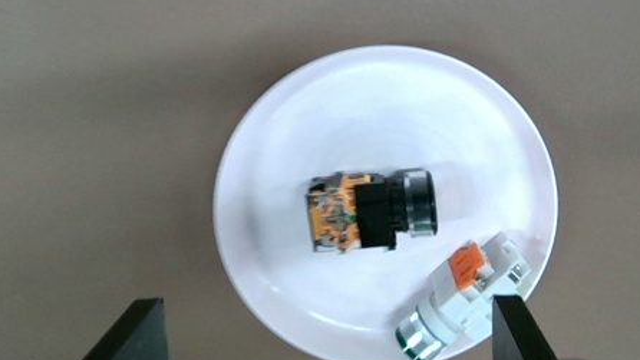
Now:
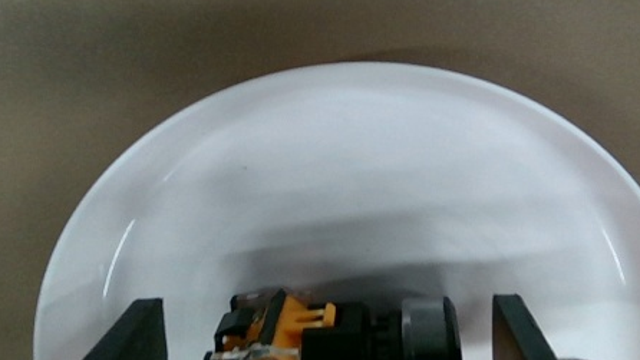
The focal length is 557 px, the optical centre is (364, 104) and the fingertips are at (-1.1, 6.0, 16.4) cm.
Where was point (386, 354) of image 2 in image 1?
[396, 194]
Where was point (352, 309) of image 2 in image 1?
[378, 176]
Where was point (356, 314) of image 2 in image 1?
[381, 179]
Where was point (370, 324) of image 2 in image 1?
[388, 184]
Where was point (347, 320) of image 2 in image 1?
[376, 180]
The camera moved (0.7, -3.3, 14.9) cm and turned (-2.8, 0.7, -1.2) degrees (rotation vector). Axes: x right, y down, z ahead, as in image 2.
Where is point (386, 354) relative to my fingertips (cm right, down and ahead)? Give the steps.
Match in image 1: (396, 194)
Lens distortion: small
Without the rotation = (396, 194) rotated by (2.8, -0.7, 1.2) degrees = (387, 167)
Disparity in y = 167 − 354 = -187 px
Pixels from centre = 167 − 104 = 63 px
Depth = (focal length × move down − pixels from centre × move ahead) ÷ disparity = (557 × (-3.3) − 63 × 14.9) ÷ (-187) = (-1838.1 − 938.7) ÷ (-187) = -2776.8 ÷ (-187) = 14.8 cm
Right of the camera = (x − centre x) × depth ÷ focal length = (386 − 364) × 14.8 ÷ 557 = 0.6 cm
Down from the camera = (y − centre y) × depth ÷ focal length = (354 − 104) × 14.8 ÷ 557 = 6.6 cm
From the fingertips = (right, down, depth) − fingertips = (0.6, 6.6, 14.8) − (-1.1, 6.0, 16.4) = (1.7, 0.6, -1.6) cm
Between the fingers? yes
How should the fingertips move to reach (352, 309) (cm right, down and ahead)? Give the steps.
Match in image 1: (378, 176)
Lens distortion: small
Without the rotation = (378, 176) rotated by (2.8, -0.7, 1.2) degrees = (370, 149)
Disparity in y = 149 − 309 = -160 px
Pixels from centre = 149 − 104 = 45 px
Depth = (focal length × move down − pixels from centre × move ahead) ÷ disparity = (557 × (-3.3) − 45 × 14.9) ÷ (-160) = (-1838.1 − 670.5) ÷ (-160) = -2508.6 ÷ (-160) = 15.7 cm
Right of the camera = (x − centre x) × depth ÷ focal length = (352 − 364) × 15.7 ÷ 557 = -0.3 cm
Down from the camera = (y − centre y) × depth ÷ focal length = (309 − 104) × 15.7 ÷ 557 = 5.8 cm
From the fingertips = (right, down, depth) − fingertips = (-0.3, 5.8, 15.7) − (-1.1, 6.0, 16.4) = (0.8, -0.2, -0.7) cm
Between the fingers? yes
